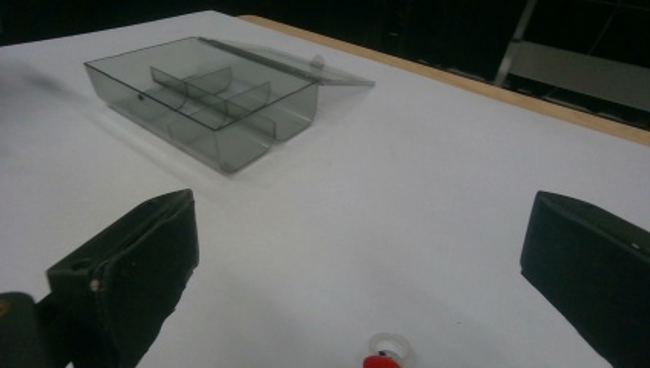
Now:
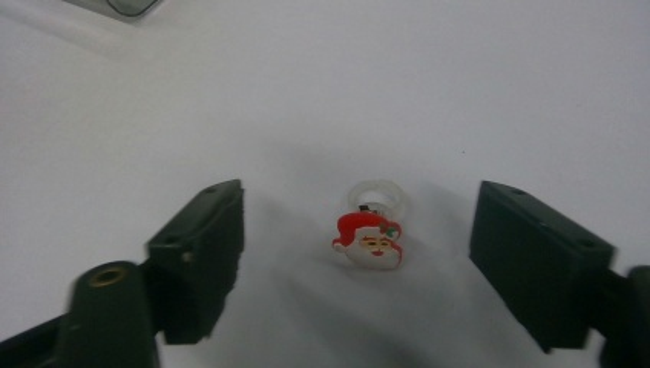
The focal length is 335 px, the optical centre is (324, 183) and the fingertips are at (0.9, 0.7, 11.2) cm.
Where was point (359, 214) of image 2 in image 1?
[379, 358]
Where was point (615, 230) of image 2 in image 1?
out of view
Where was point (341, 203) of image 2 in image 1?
[363, 346]
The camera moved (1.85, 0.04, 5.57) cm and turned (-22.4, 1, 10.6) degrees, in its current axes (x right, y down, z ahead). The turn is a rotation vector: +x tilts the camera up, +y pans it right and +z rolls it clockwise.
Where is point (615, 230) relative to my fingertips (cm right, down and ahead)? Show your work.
Same point in image 1: out of view, so can't triangulate
Estimated depth ~ 12.2 cm
Right of the camera = (x - centre x) * depth / focal length = (615 - 324) * 12.2 / 335 = 10.6 cm
Down from the camera = (y - centre y) * depth / focal length = (230 - 183) * 12.2 / 335 = 1.7 cm
Offset = (right, down, depth) - fingertips = (10.6, 1.7, 12.2) - (0.9, 0.7, 11.2) = (9.7, 1.0, 1.0) cm
Between the fingers? no
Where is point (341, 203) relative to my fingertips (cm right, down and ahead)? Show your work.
Same point in image 1: (363, 346)
Lens distortion: small
Without the rotation = (363, 346) rotated by (22.4, -1, -10.6) degrees = (369, 196)
Parallax in x = 369 - 341 = 28 px
Pixels from centre = 369 - 324 = 45 px
Depth = (focal length * move right - pixels from centre * move ahead) / parallax = (335 * 1.85 - 45 * 5.57) / 28 = (619.75 - 250.65) / 28 = 369.1 / 28 = 13.2 cm
Right of the camera = (x - centre x) * depth / focal length = (341 - 324) * 13.2 / 335 = 0.7 cm
Down from the camera = (y - centre y) * depth / focal length = (203 - 183) * 13.2 / 335 = 0.8 cm
Offset = (right, down, depth) - fingertips = (0.7, 0.8, 13.2) - (0.9, 0.7, 11.2) = (-0.2, 0.1, 2.0) cm
Between the fingers? no
